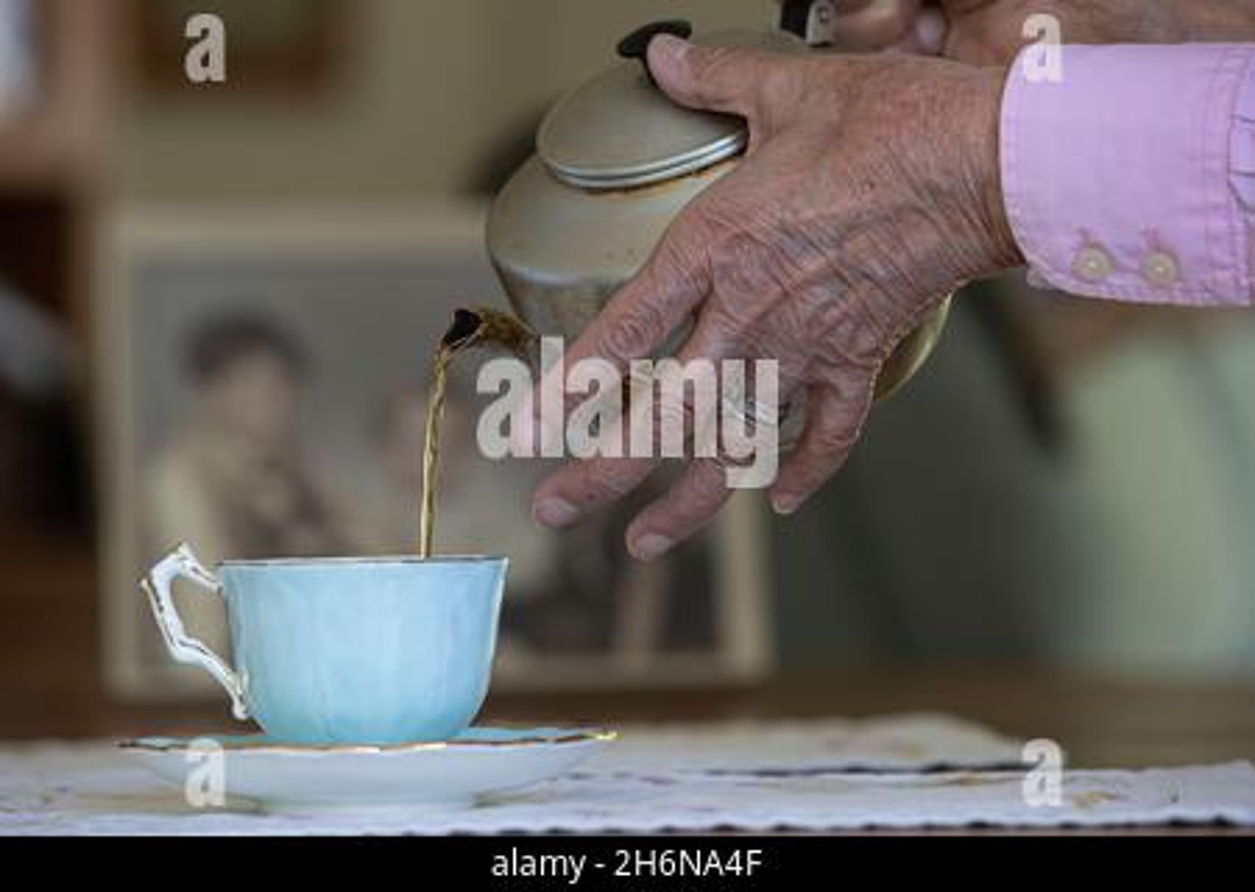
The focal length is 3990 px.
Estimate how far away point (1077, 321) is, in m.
2.571
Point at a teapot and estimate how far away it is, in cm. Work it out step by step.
Position in the image: (631, 188)
Edges: (492, 216), (944, 305)
Size in the image = √((944 - 492)² + (305 - 216)²) = 461 px
Real size ≈ 14.0 cm
Distance from the camera = focal length × real size / size in the image = 3990 × 14.0 / 461 = 121.2 cm
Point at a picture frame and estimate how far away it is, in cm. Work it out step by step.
Position in the image: (352, 360)
Edges: (101, 277), (765, 673)
Size in the image = √((765 - 101)² + (673 - 277)²) = 773 px
Real size ≈ 38.0 cm
Distance from the camera = focal length × real size / size in the image = 3990 × 38.0 / 773 = 196.1 cm
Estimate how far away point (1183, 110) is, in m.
1.196
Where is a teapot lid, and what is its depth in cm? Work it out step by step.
Position in the image: (642, 121)
Edges: (545, 163), (804, 45)
Size in the image = √((804 - 545)² + (163 - 45)²) = 285 px
Real size ≈ 8.7 cm
Distance from the camera = focal length × real size / size in the image = 3990 × 8.7 / 285 = 121.8 cm
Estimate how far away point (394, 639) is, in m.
1.160
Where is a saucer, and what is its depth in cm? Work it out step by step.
Position in the image: (377, 767)
Edges: (126, 751), (612, 740)
Size in the image = √((612 - 126)² + (751 - 740)²) = 486 px
Real size ≈ 13.7 cm
Distance from the camera = focal length × real size / size in the image = 3990 × 13.7 / 486 = 112.5 cm
